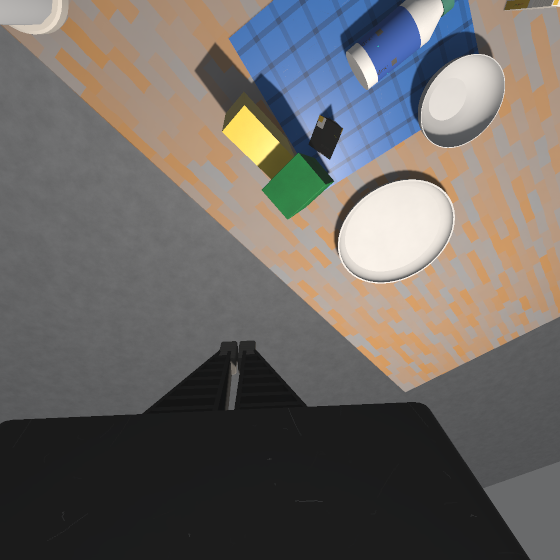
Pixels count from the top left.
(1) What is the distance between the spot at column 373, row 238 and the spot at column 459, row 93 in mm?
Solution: roughly 260 millimeters
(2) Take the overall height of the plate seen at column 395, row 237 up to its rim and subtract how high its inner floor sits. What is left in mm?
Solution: roughly 18 millimeters
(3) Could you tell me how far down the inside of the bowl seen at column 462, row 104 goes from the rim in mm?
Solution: roughly 41 millimeters
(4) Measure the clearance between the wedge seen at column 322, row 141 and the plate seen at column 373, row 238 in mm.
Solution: roughly 104 millimeters
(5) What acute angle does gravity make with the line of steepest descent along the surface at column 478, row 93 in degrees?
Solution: roughly 52 degrees
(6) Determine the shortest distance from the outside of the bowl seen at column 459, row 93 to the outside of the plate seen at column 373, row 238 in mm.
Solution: roughly 61 millimeters
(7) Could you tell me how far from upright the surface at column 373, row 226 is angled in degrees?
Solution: roughly 90 degrees
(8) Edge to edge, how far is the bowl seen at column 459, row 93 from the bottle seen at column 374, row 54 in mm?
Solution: roughly 39 millimeters
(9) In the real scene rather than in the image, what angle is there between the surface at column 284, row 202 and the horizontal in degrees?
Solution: roughly 26 degrees
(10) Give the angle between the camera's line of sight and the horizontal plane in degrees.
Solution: roughly 52 degrees
